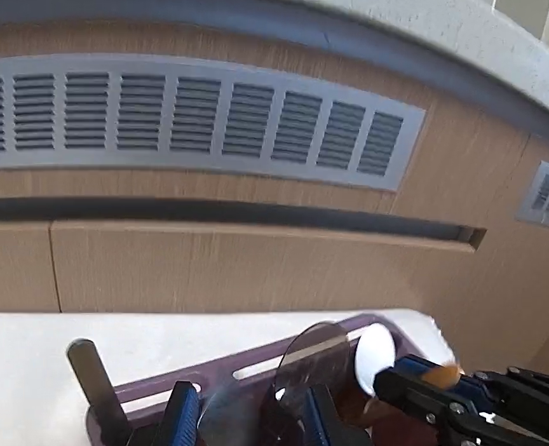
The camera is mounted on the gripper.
Looking at this photo, what's the depth of the spot at column 213, row 78?
a: 44 centimeters
b: 25 centimeters
b
Estimate how far from the lens the spot at column 501, row 316 is.
a: 174 centimeters
b: 78 centimeters
c: 53 centimeters
d: 117 centimeters
c
Determine the distance from the spot at column 363, row 248 to the spot at column 373, row 160.
a: 5 centimeters
b: 32 centimeters
c: 17 centimeters
d: 9 centimeters
d
Out of the spot at column 373, row 160 and the spot at column 363, row 248, which one is the farther away?
a: the spot at column 363, row 248
b: the spot at column 373, row 160
a
Can you tell how far the spot at column 255, row 178 is from the camera?
a: 30 centimeters
b: 57 centimeters
c: 16 centimeters
a
Say the depth of the spot at column 122, row 69.
a: 7 centimeters
b: 23 centimeters
c: 12 centimeters
b
